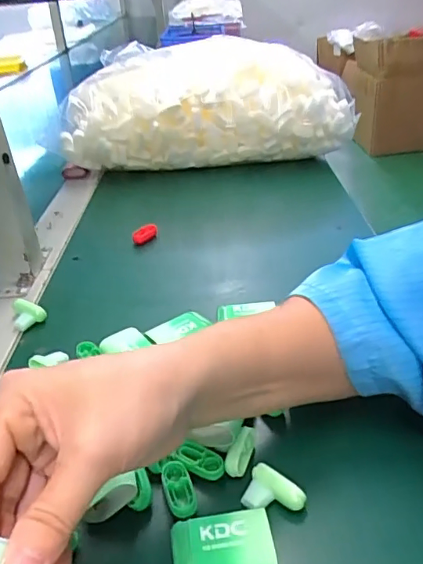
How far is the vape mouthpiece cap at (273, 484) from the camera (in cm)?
27.8
